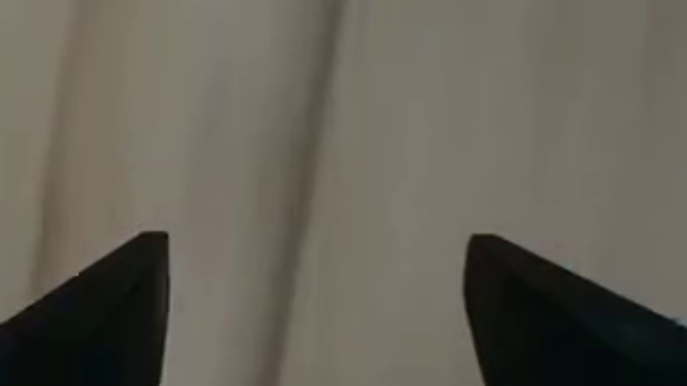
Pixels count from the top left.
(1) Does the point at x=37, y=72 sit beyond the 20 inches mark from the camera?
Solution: nope
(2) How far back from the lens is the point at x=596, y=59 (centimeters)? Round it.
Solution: 31 centimeters
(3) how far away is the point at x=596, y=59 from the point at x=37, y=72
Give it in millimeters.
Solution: 245 millimeters
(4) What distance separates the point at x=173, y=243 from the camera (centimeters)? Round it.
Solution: 34 centimeters
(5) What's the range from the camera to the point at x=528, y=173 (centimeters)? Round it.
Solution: 31 centimeters
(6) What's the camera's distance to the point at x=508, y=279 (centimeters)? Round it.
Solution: 10 centimeters
